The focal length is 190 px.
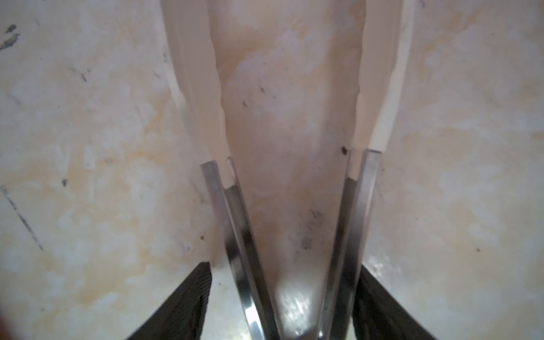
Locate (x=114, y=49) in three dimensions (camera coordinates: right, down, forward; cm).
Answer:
(-8.4, -5.7, 10.0)

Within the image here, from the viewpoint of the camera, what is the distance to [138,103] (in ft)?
0.329

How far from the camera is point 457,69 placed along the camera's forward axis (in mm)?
87

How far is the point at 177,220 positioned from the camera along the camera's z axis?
10.2cm

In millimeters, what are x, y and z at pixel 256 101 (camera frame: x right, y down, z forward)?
(-9, -31, 95)

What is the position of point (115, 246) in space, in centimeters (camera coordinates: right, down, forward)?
(-8.9, 4.1, 10.6)

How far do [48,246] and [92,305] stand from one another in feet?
0.133

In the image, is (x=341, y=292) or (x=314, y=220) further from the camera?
(x=314, y=220)

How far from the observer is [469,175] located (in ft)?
0.291

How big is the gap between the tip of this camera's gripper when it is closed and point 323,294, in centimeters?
2.8

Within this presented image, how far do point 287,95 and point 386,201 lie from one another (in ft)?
0.225

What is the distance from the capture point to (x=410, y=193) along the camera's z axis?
0.091m

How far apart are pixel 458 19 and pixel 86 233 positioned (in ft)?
0.700

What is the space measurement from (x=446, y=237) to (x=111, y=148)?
0.176 metres

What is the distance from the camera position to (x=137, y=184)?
4.05 inches

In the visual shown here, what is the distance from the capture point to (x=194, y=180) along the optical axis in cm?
10.0

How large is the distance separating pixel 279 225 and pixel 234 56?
0.082 metres

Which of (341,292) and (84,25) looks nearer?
(341,292)

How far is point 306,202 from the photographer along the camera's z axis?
96 millimetres

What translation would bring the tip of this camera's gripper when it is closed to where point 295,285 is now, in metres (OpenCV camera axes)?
(0.011, 0.007, 0.004)

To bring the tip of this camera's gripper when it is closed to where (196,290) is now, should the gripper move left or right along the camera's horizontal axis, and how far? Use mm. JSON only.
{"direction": "left", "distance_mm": 32}

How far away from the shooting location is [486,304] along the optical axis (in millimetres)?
91

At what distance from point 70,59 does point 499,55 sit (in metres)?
0.210

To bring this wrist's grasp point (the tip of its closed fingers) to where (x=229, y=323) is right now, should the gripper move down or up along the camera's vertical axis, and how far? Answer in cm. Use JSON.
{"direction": "down", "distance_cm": 2.9}

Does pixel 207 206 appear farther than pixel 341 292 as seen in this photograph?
Yes
